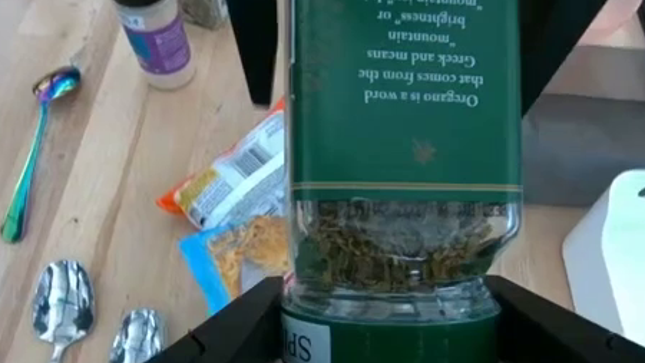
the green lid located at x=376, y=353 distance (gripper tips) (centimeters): 3.4
